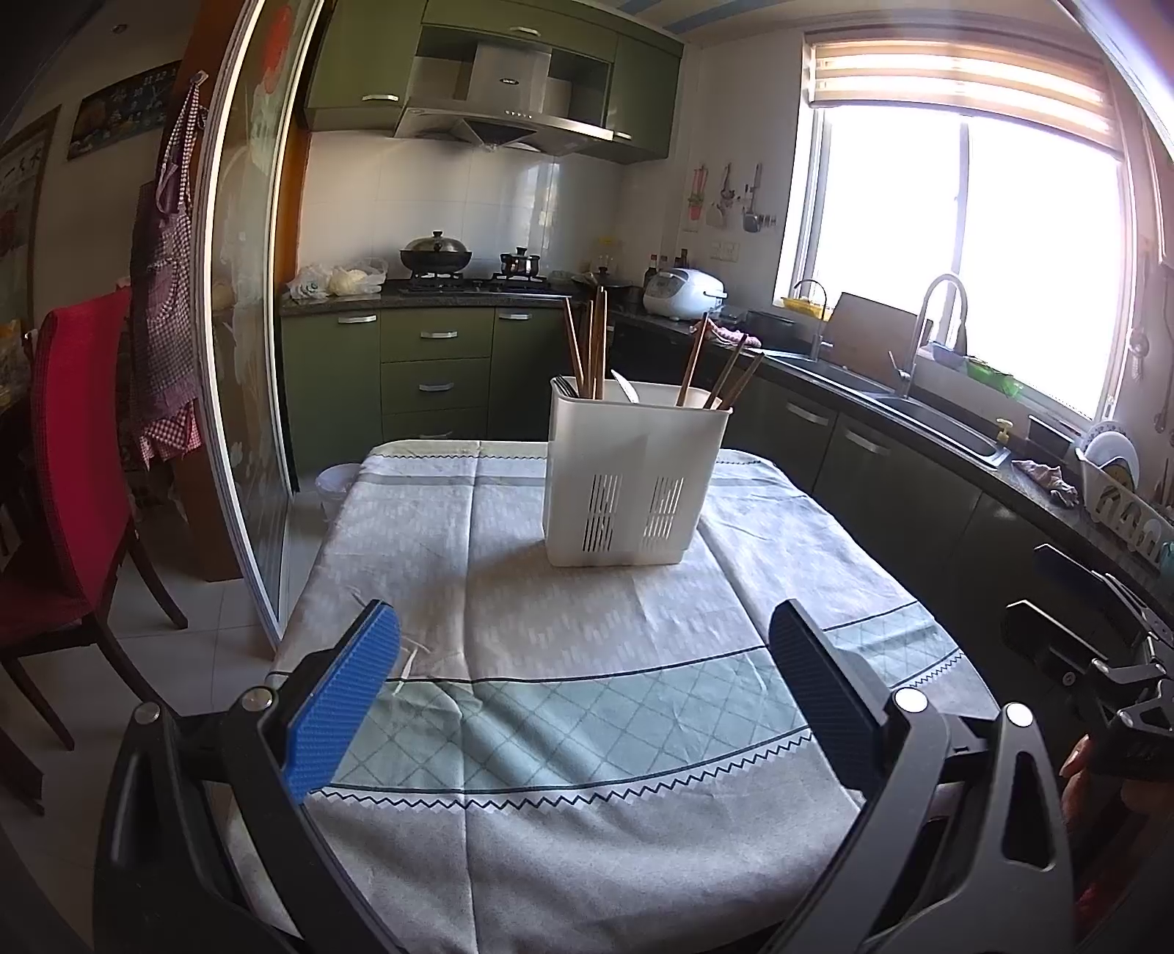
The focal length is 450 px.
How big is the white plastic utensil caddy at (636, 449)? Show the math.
True size ≈ 16.7 cm
Endpoints: (629, 564), (641, 382)
Size in the image = √((641 − 629)² + (564 − 382)²) = 182 px
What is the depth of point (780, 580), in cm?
42.2
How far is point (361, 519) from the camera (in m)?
0.429
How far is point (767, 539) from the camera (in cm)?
49.5
